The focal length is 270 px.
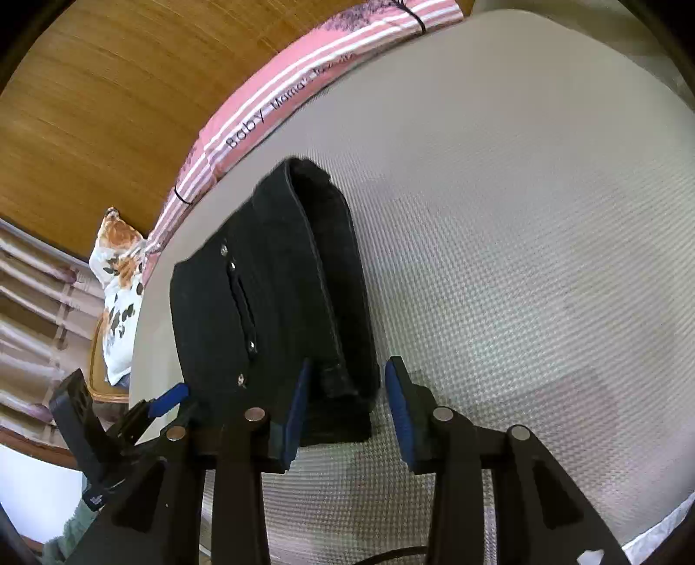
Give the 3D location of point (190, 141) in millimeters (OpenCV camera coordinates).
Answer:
(-419, -414, 543)

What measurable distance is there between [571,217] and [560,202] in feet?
0.039

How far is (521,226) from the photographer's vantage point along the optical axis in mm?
126

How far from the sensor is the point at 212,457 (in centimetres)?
6.2

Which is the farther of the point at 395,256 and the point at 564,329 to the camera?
the point at 395,256

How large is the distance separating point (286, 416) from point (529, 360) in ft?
0.362

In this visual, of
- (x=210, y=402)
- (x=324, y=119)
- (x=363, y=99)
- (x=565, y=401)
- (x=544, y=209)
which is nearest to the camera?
(x=565, y=401)

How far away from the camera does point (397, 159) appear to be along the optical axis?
0.661 feet

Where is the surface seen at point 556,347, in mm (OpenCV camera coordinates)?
(100, 24, 97)

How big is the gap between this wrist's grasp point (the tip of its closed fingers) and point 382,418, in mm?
38

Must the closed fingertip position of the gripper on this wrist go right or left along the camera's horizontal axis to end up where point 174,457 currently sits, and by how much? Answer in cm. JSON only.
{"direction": "left", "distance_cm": 4.8}

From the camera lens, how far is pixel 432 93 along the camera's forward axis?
205mm

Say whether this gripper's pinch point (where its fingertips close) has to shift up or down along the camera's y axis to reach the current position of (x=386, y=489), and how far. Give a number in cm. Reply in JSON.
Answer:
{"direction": "down", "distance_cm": 7.0}

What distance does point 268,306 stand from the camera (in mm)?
156

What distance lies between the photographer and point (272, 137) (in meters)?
0.395

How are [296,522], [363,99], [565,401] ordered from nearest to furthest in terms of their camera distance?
[565,401]
[296,522]
[363,99]

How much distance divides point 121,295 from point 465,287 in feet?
3.619

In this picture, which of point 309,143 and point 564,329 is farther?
point 309,143

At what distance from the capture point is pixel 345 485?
0.437 ft

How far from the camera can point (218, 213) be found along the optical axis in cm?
40.9

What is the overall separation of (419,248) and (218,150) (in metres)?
0.452

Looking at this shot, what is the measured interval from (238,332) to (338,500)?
134 millimetres

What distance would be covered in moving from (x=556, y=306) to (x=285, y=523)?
227 millimetres

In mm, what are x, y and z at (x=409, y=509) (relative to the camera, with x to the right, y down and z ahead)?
(34, 113, 107)

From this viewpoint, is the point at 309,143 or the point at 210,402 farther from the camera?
the point at 309,143

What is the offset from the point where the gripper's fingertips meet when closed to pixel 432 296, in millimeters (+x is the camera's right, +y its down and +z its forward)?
(48, -36, 18)

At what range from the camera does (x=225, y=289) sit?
0.200 meters
